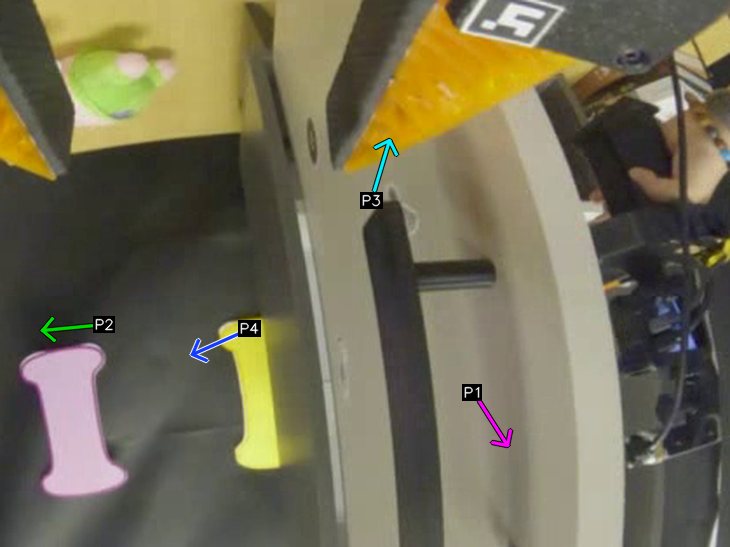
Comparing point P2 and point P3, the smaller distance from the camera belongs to point P3.
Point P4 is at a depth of 0.89 metres.
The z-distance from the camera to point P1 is 0.15 metres.
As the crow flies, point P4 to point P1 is 0.82 metres.
